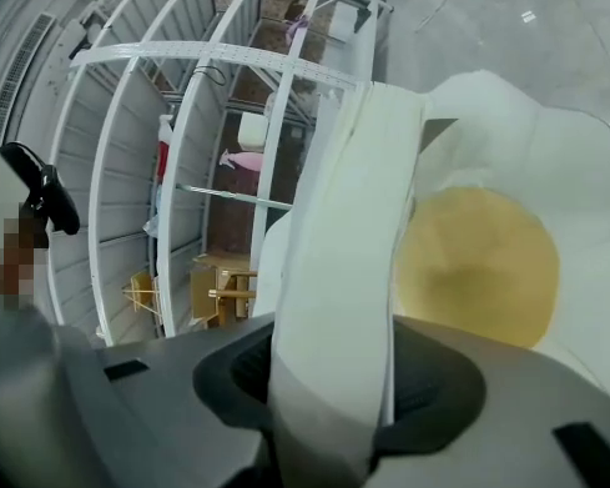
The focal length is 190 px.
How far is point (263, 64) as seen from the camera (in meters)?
0.68

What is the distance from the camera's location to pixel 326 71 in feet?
2.15

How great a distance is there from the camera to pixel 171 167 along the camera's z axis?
0.78 meters

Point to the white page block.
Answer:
(341, 282)

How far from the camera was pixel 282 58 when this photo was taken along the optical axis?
671 millimetres
